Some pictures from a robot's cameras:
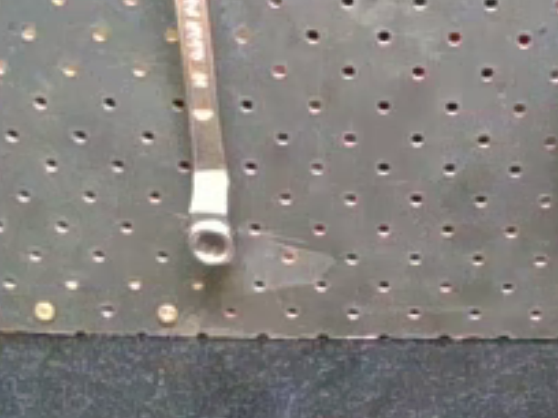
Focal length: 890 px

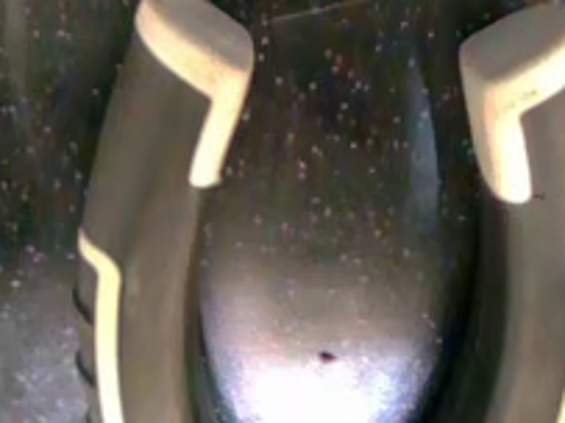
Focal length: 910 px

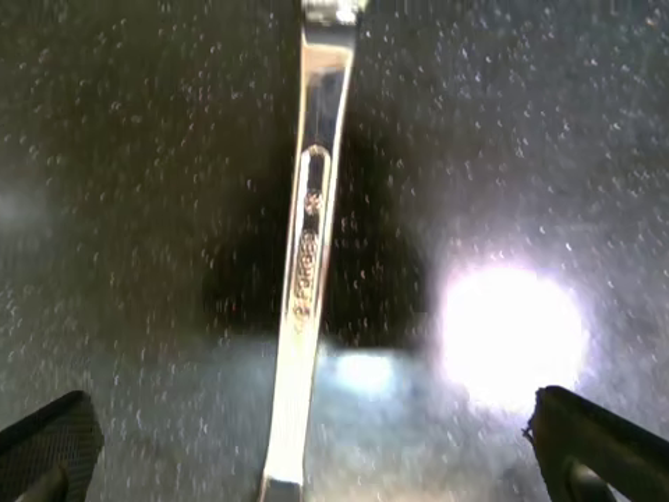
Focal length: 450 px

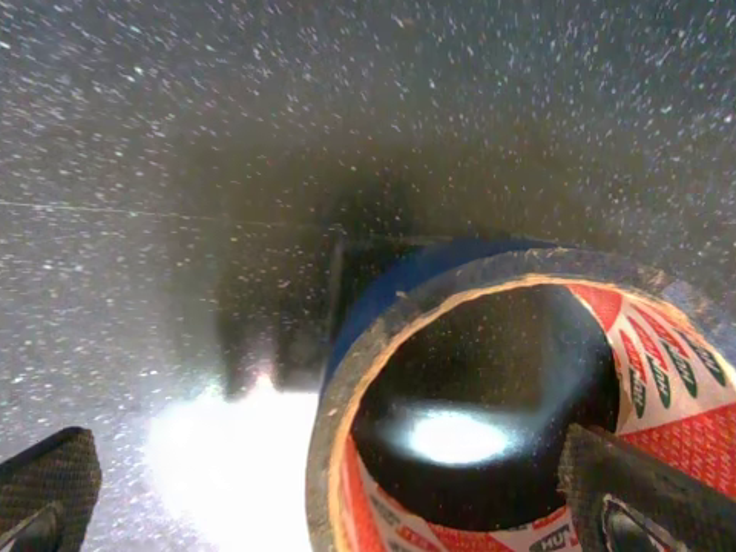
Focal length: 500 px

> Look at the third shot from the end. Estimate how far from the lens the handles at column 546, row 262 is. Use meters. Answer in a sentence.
The estimated depth of the handles at column 546, row 262 from the camera is 0.092m.
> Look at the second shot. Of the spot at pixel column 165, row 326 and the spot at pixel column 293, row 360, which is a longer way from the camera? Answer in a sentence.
Ranking the spot at pixel column 165, row 326 and the spot at pixel column 293, row 360 by depth, the farther comes out as the spot at pixel column 293, row 360.
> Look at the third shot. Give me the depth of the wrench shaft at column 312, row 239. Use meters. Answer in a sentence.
From the lens, the wrench shaft at column 312, row 239 is about 0.139m away.
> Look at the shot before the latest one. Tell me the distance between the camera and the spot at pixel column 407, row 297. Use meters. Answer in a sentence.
The z-distance from the camera to the spot at pixel column 407, row 297 is 0.142m.
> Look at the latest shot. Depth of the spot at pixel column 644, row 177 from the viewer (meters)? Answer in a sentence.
The spot at pixel column 644, row 177 is at a depth of 0.139m.
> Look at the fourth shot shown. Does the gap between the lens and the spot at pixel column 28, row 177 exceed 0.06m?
yes
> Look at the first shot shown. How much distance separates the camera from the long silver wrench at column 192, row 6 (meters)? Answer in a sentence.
Looking through the camera, the long silver wrench at column 192, row 6 is about 0.320m away.
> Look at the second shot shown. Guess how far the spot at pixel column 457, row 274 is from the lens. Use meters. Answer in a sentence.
The picture puts the spot at pixel column 457, row 274 at a depth of 0.110m.
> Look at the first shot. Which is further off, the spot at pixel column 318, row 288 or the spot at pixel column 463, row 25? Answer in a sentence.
Between the spot at pixel column 318, row 288 and the spot at pixel column 463, row 25, the more distant from the lens is the spot at pixel column 318, row 288.
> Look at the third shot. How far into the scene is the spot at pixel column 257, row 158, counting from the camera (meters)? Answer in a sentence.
The z-distance from the camera to the spot at pixel column 257, row 158 is 0.136m.
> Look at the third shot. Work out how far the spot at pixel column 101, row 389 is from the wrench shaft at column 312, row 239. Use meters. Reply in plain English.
Straight-line distance, the spot at pixel column 101, row 389 to the wrench shaft at column 312, row 239: 0.088m.
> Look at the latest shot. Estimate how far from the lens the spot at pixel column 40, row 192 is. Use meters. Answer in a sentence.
The z-distance from the camera to the spot at pixel column 40, row 192 is 0.139m.
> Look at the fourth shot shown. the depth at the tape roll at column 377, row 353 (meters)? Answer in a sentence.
The tape roll at column 377, row 353 appears at a camera distance of 0.091m.
